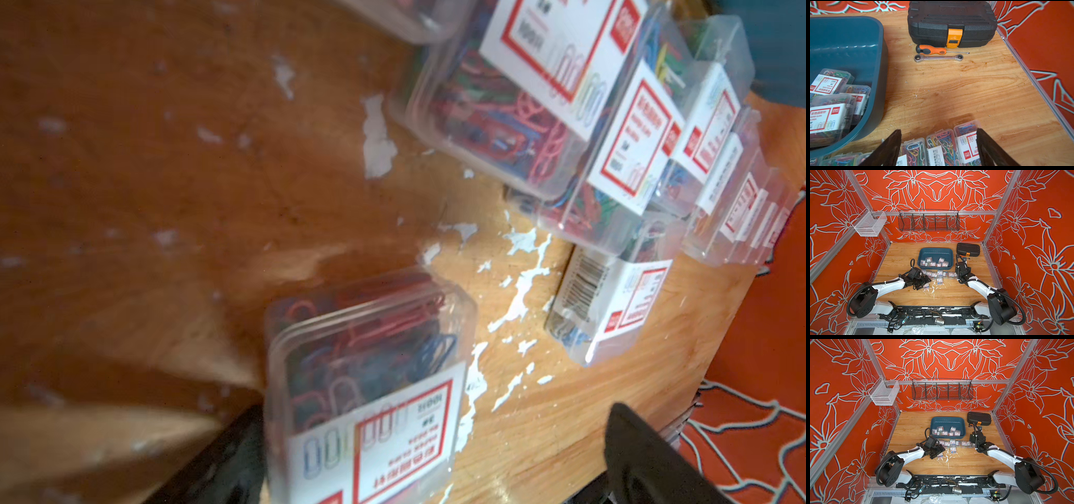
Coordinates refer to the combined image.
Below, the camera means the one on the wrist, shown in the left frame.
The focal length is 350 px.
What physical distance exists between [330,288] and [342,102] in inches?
1.74

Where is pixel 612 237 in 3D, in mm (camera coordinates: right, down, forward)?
(75, -5, 119)

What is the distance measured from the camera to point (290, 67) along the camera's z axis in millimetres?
70

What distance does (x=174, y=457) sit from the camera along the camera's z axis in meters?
0.09

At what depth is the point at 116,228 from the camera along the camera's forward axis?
2.67 inches

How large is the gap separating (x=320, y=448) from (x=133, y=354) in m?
0.04

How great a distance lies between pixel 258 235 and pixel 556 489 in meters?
0.31

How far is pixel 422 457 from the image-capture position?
0.357 feet

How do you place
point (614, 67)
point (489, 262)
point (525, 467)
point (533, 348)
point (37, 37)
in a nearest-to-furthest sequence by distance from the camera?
1. point (37, 37)
2. point (614, 67)
3. point (489, 262)
4. point (533, 348)
5. point (525, 467)

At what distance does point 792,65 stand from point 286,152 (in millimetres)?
203

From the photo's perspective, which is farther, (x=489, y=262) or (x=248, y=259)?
(x=489, y=262)

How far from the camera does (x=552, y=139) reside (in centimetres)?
8.2

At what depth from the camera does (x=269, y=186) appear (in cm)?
7.8

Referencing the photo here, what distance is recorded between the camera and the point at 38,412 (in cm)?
7.5

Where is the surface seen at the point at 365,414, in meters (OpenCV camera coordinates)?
(-0.009, 0.037, 0.090)

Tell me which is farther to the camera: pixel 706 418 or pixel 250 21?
pixel 706 418

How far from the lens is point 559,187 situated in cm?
9.2

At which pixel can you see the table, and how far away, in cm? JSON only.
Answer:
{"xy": [94, 193], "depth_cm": 6.4}
